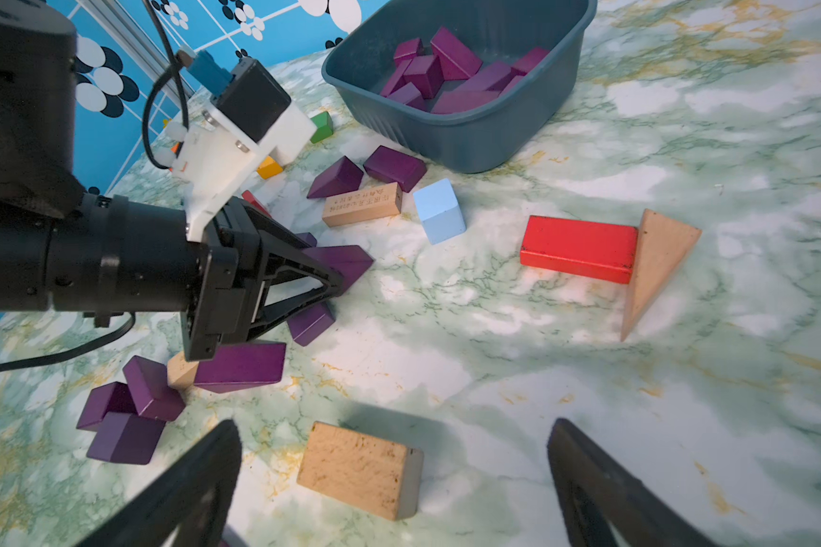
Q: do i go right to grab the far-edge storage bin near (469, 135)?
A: yes
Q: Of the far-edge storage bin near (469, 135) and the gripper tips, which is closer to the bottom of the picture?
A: The gripper tips.
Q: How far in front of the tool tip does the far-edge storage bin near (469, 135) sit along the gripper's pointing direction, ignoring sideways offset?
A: 0.178 meters.
